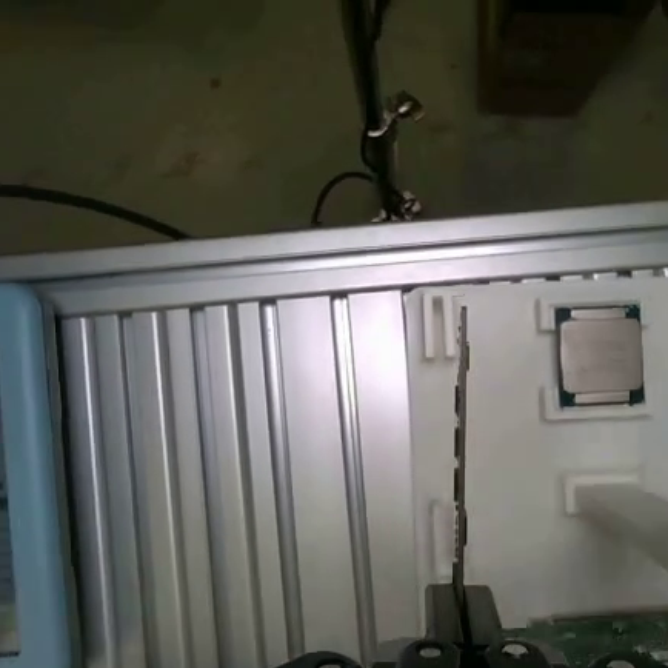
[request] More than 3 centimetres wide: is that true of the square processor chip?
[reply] yes
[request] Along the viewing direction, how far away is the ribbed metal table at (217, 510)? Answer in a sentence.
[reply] The ribbed metal table has a depth from the camera of 33.2 centimetres.
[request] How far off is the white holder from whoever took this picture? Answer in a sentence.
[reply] The distance between the lens and the white holder is 32.6 centimetres.
